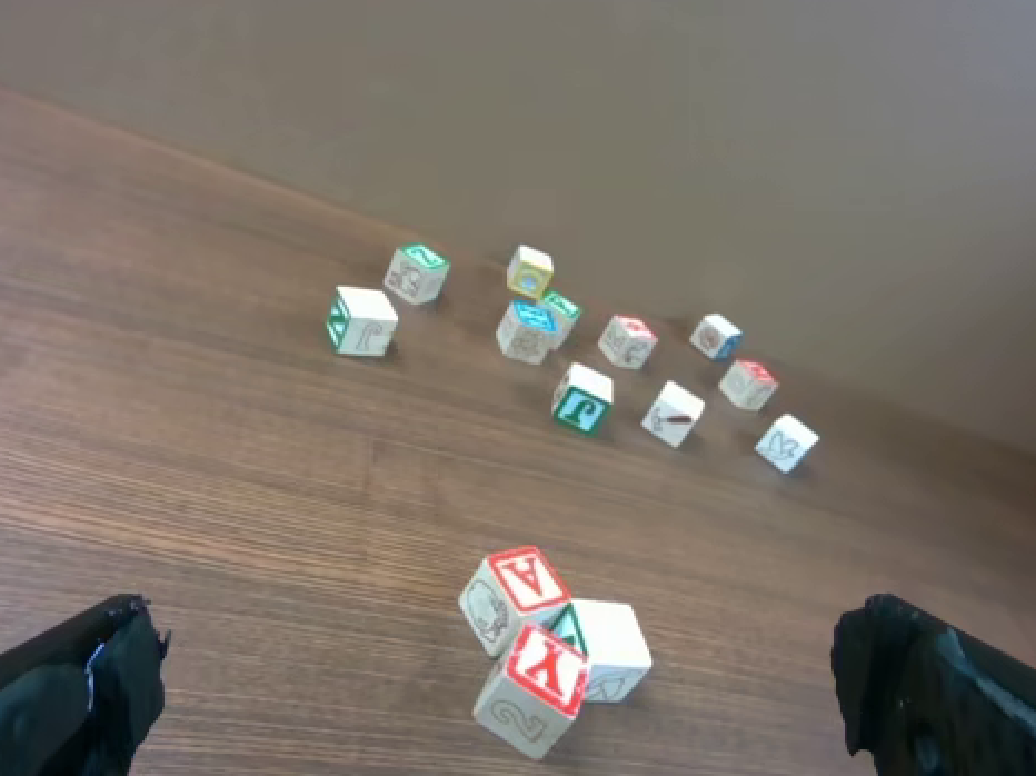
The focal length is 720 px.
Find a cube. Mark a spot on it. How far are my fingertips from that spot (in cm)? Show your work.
Where the fingertips would meet: at (503, 633), depth ≈ 9.5 cm
Cube: at (532, 697), depth ≈ 25.4 cm
Ahead = object depth - fingertip depth = 25.4 - 9.5 = 15.9 cm
Right of the fingertips ≈ 0.9 cm
Down from the fingertips ≈ 7.9 cm
Distance = √(ahead² + right² + down²) = √(15.9² + 0.9² + 7.9²) = 17.8 cm
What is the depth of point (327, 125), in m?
0.544
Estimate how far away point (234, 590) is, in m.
0.270
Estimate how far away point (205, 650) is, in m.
0.246
